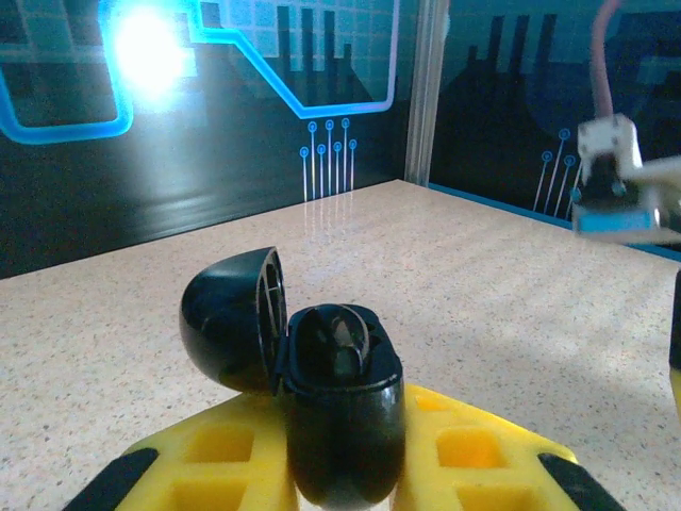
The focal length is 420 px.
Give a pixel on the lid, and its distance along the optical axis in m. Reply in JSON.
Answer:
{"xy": [228, 320], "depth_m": 0.061}

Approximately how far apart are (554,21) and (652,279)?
0.411m

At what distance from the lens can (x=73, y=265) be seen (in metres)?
0.496

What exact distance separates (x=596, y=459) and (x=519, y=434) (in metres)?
0.267

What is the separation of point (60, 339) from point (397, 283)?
33.5cm

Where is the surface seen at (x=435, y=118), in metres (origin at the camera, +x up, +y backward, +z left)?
(0.271, -0.823, -0.190)

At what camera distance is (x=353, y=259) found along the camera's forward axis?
0.525 metres

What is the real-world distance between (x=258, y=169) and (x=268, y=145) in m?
0.041

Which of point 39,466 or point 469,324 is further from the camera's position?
point 469,324

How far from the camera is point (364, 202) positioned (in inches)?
28.58

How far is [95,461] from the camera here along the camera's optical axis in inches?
10.22

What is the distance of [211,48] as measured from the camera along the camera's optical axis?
536 mm

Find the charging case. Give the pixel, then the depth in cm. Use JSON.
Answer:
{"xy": [341, 395], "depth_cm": 5.9}

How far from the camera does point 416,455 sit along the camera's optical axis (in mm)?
60

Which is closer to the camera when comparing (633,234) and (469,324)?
(633,234)

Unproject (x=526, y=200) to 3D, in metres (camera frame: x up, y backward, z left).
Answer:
(0.096, -0.735, -0.331)

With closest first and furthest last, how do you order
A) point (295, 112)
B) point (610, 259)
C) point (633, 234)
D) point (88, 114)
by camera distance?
point (633, 234) → point (88, 114) → point (610, 259) → point (295, 112)

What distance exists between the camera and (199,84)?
1.775 ft

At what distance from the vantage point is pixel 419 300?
0.439 meters
